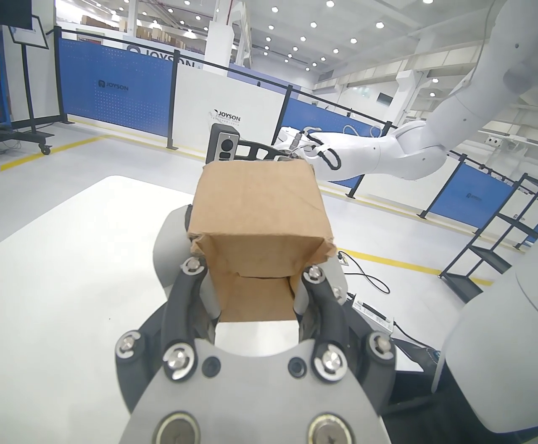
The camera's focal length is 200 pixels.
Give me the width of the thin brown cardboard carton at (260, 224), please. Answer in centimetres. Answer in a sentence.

A gripper closing on the thin brown cardboard carton at (260, 224) needs an opening of about 6.5 cm.

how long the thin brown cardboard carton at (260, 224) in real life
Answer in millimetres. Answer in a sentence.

The estimate for the length of the thin brown cardboard carton at (260, 224) is 99 mm.

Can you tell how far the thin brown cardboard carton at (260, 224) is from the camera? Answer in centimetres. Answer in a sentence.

The camera is separated from the thin brown cardboard carton at (260, 224) by 9.7 cm.

